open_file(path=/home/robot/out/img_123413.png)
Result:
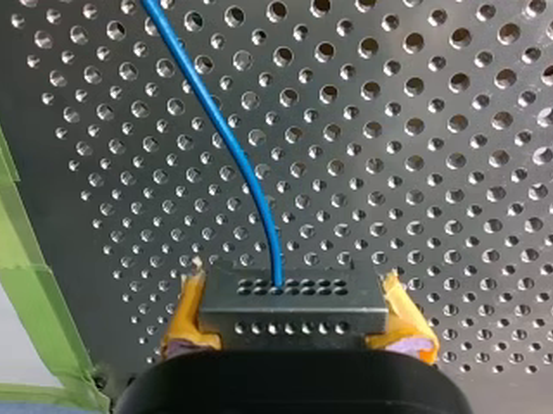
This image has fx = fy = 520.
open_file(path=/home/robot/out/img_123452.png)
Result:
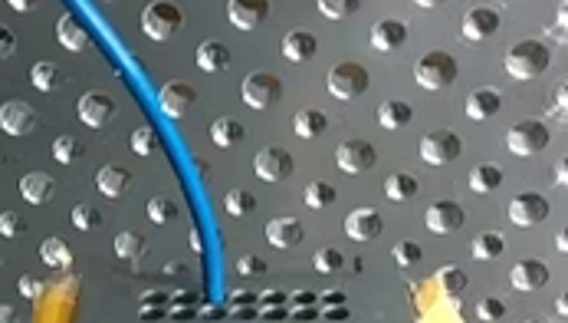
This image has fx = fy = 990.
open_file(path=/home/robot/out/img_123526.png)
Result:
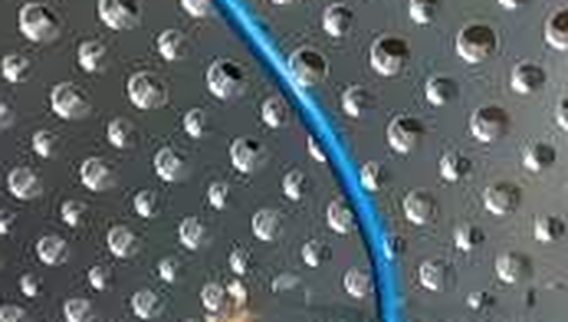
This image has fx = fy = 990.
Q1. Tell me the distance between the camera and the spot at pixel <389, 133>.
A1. 24 centimeters.

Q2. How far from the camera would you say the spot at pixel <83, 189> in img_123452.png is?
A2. 25 centimeters.

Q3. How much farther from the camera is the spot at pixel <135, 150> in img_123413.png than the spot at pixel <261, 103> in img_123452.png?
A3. 6 centimeters.

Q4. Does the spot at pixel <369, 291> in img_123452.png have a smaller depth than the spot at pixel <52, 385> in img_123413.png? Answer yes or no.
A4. Yes.

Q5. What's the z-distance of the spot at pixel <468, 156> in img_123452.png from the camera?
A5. 24 centimeters.

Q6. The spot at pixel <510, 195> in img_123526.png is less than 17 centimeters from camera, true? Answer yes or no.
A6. No.

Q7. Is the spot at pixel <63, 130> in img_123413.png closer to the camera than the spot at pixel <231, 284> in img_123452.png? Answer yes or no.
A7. No.

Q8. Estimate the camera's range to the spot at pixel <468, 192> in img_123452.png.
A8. 25 centimeters.

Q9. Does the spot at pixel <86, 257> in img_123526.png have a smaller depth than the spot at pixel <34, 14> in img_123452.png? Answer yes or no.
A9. No.

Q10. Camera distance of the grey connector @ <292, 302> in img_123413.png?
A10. 11 centimeters.

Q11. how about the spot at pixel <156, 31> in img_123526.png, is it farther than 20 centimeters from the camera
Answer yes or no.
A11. Yes.

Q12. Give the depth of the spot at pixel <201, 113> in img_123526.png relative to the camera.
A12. 25 centimeters.

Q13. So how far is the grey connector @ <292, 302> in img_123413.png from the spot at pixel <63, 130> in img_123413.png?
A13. 23 centimeters.

